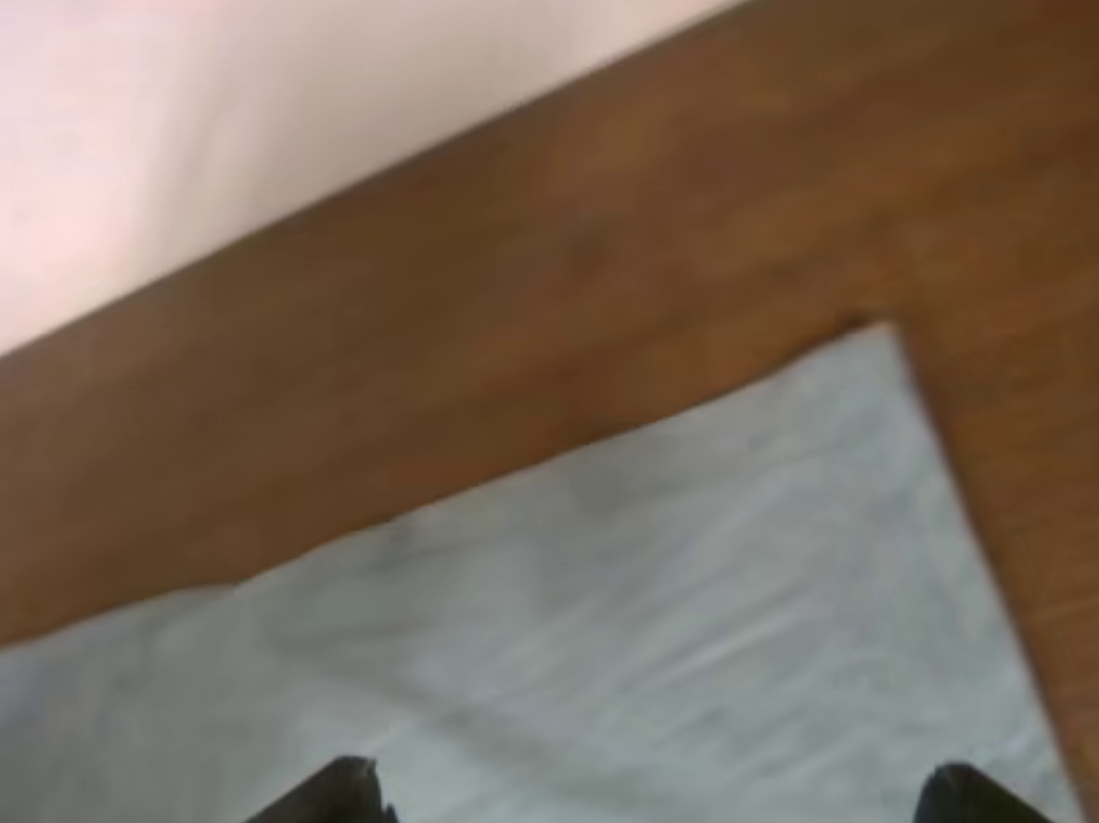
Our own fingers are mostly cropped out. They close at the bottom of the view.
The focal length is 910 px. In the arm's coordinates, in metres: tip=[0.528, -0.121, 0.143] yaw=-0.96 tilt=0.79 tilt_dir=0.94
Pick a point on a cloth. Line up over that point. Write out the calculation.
Cloth: at (660, 654)
Spot straight below the gripper: (830, 780)
Gap right in the image: about -0.045 m
Gap up in the image: about 0.033 m
Image right, in the arm's axes = (cos(yaw), sin(yaw)) = (cos(-0.96), sin(-0.96)) = (0.574, -0.819)
Image up, in the arm's axes = (-sin(yaw), cos(yaw)) = (0.819, 0.574)
Move = gap right * image right + gap up * image up = -0.045 * (0.574, -0.819) + 0.033 * (0.819, 0.574) = (0.001, 0.056) m
Goal = tip + move = (0.528, -0.121) + (0.001, 0.056) = (0.529, -0.065) m
Distance to move = sqrt(0.001^2 + 0.056^2) = 0.056 m
Lined up before moving (within 0.02 m)? 0.056 >= 0.02, so no
